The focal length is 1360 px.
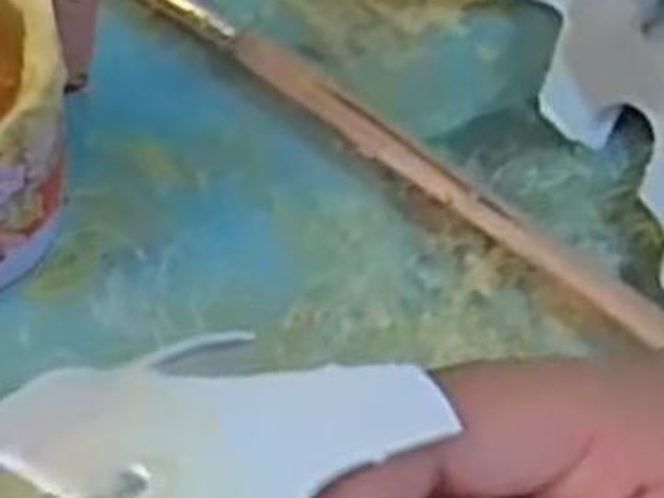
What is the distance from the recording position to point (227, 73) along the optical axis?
373 mm

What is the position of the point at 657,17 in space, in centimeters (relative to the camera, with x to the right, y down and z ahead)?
(8.8, -6.4, 38.8)

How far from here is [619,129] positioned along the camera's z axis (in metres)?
0.379

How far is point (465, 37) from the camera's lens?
0.390 meters

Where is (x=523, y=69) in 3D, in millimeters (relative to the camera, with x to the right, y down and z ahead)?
(52, -50, 389)

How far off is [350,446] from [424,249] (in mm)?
173

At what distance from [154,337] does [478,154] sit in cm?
10.2

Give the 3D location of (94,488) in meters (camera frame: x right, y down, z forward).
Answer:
(-0.032, 0.032, 0.181)

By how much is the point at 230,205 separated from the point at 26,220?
6.2 centimetres

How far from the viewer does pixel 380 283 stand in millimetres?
351

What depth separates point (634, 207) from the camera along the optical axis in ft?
1.214

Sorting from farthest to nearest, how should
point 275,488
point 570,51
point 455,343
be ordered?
point 570,51
point 455,343
point 275,488

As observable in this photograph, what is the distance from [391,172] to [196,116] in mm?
54

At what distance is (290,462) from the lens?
0.185 m

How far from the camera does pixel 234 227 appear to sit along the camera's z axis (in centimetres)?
35.5

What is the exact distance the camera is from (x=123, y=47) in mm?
376

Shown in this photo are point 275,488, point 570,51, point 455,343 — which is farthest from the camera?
point 570,51

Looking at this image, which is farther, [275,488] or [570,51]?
[570,51]

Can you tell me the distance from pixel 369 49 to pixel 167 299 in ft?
0.310

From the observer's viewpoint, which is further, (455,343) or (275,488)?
(455,343)

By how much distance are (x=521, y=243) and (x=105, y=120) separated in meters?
0.114

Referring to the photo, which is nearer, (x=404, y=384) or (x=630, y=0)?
(x=404, y=384)

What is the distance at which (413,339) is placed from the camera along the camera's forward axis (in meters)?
0.345
